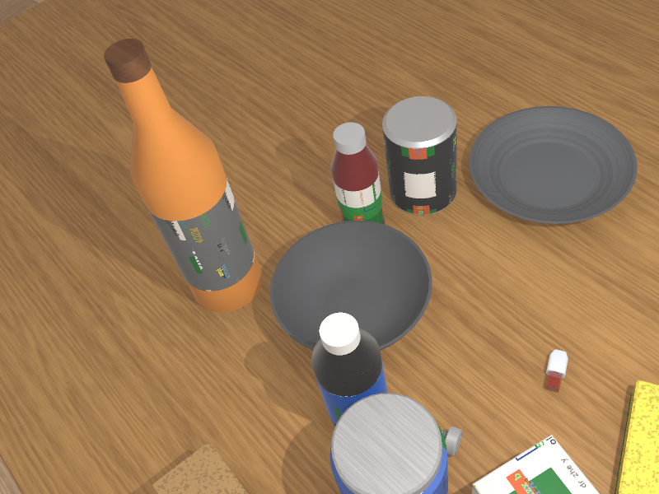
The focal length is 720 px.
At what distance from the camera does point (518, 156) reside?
80.6 cm

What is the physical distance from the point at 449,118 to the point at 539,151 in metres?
0.156

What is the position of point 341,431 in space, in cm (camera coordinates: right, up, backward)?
(0.9, -14.0, -54.0)

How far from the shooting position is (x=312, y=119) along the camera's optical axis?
35.29 inches

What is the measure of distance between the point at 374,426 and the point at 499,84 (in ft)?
1.691

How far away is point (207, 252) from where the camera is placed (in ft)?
2.161

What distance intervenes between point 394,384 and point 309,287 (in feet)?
0.444

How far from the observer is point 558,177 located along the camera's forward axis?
30.66 inches

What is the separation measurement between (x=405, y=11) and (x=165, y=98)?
0.544m

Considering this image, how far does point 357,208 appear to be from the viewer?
724 mm

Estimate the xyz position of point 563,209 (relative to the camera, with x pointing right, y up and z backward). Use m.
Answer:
(0.245, 0.039, -0.749)

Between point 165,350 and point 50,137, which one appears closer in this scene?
point 165,350

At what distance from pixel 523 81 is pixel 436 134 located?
0.250 m

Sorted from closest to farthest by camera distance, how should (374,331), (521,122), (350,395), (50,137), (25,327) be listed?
(350,395) < (374,331) < (25,327) < (521,122) < (50,137)

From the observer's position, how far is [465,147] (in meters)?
0.831

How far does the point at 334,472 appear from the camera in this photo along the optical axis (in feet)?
1.776

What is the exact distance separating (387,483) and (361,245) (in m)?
0.284

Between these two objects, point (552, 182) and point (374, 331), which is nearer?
point (374, 331)

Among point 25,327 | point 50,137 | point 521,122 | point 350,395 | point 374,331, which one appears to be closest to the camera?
point 350,395

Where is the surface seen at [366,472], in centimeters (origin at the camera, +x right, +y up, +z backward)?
(2.7, -16.3, -51.9)

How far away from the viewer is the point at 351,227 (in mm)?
733

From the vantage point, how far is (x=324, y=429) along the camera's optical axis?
64.6cm
